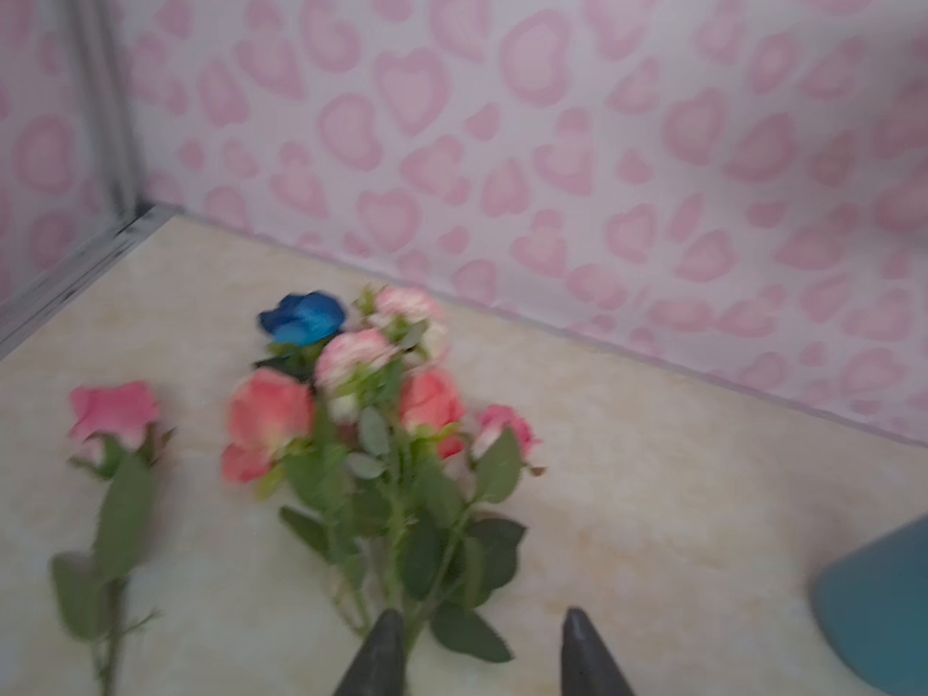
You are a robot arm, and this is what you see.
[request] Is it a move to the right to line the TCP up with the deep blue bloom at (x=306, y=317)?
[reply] No.
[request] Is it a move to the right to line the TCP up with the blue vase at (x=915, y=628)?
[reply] Yes.
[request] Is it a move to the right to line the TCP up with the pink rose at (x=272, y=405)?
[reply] No.
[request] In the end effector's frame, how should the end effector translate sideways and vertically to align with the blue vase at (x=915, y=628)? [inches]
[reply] Right by 12.1 inches, then down by 8.8 inches.
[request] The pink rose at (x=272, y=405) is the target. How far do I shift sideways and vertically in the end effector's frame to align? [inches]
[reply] Left by 5.6 inches, then down by 3.8 inches.
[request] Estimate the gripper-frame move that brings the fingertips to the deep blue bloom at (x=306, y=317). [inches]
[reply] Left by 5.6 inches, then down by 2.7 inches, then forward by 12.8 inches.
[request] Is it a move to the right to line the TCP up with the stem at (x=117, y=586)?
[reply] No.
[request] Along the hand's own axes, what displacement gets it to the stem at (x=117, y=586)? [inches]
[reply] Left by 8.5 inches, then down by 6.3 inches, then forward by 5.8 inches.
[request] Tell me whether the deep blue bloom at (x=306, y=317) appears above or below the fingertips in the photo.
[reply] Above.
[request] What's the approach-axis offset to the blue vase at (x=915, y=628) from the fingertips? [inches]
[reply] Approx. 6.3 inches.
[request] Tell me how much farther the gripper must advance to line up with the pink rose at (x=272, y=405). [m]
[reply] Approx. 0.237 metres.
